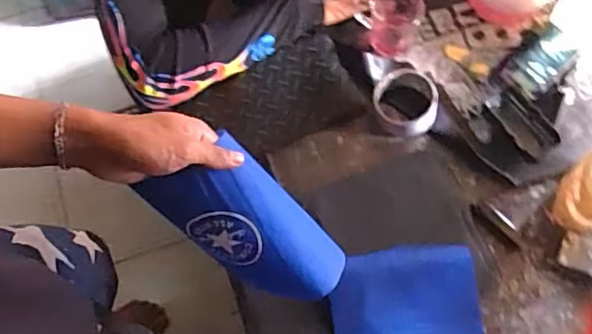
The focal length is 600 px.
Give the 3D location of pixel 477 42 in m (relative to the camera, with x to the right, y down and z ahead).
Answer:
(0.269, -0.184, 0.889)

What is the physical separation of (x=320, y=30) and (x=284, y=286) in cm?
46.0

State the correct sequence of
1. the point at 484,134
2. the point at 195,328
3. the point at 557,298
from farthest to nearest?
the point at 195,328 → the point at 484,134 → the point at 557,298

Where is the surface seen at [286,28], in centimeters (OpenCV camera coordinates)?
(-1.4, -20.5, 88.6)

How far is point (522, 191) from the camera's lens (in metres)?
0.809

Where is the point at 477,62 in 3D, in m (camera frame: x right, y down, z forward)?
(0.264, -0.153, 0.872)

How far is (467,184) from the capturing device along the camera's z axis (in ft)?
2.719

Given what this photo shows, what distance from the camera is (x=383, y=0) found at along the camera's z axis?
907mm

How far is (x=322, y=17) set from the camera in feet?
2.878

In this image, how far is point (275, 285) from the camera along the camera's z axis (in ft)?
1.925

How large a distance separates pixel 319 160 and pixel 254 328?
247 millimetres

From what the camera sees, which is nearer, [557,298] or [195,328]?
[557,298]

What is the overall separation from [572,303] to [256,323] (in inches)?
15.67

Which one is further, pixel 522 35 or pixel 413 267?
pixel 522 35

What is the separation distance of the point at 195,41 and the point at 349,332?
0.461 m

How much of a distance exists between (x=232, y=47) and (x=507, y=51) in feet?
1.313

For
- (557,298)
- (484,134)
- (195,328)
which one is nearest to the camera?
(557,298)

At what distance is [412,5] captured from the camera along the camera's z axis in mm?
875

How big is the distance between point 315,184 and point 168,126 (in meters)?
0.376

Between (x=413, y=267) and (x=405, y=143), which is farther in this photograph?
(x=405, y=143)

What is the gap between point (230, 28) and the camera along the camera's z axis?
89.3 centimetres

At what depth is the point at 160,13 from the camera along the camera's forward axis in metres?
0.878

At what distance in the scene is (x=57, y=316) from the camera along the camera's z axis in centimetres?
38.7
